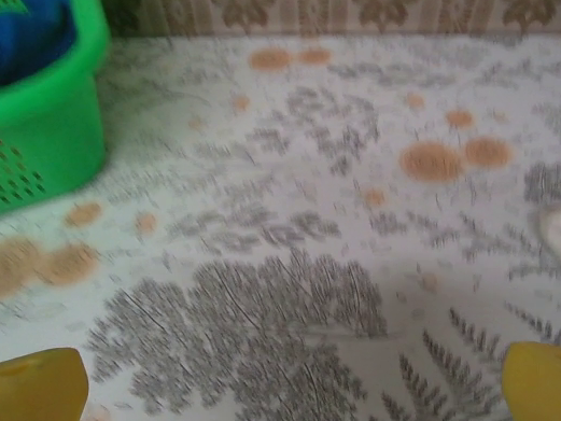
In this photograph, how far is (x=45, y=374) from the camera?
0.081 metres

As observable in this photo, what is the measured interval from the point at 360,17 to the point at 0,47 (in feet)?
1.037

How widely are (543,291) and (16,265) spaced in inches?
11.91

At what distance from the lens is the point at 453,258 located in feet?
0.777

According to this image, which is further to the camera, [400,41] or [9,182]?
[400,41]

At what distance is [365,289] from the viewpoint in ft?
0.752

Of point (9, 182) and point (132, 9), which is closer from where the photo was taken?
point (9, 182)

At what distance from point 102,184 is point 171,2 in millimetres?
239

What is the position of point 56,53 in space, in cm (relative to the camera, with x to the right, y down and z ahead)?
(-15.9, -11.2, 29.8)

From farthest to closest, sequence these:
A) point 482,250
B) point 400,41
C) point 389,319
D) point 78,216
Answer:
point 400,41
point 78,216
point 482,250
point 389,319

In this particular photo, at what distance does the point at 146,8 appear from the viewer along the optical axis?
1.437 feet

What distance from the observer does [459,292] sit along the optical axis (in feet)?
0.734

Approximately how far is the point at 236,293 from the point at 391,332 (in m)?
0.085

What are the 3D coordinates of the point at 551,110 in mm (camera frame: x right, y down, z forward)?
(206, -76, 311)

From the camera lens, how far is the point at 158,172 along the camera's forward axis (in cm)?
29.8

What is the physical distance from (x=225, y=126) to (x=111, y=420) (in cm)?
21.1

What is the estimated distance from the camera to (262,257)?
247 mm

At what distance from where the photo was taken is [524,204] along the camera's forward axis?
25.8cm

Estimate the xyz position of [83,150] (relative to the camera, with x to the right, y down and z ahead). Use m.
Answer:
(-0.125, -0.038, 0.269)

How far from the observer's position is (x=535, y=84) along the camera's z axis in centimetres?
33.3

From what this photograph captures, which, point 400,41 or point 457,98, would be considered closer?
point 457,98

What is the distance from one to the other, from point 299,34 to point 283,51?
2.63 inches

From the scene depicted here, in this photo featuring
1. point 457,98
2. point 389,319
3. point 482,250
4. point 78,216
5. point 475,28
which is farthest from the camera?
point 475,28
